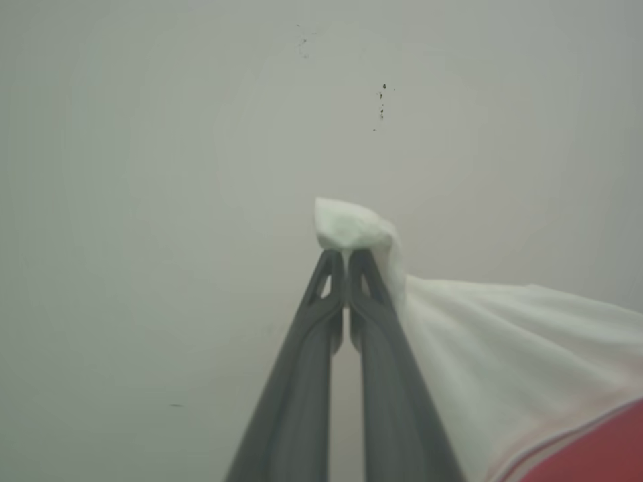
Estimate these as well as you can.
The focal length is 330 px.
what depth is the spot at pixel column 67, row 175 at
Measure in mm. Somewhere near 408 mm.
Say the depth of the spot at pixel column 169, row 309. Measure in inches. The camera is 15.3 in from the spot at pixel column 169, row 309.
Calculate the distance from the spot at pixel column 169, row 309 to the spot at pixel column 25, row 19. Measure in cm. I get 38.2 cm.
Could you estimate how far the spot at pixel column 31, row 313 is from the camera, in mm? 386 mm.
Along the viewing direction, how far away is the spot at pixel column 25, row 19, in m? It's about 0.393 m away.
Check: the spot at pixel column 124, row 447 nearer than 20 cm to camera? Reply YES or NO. NO
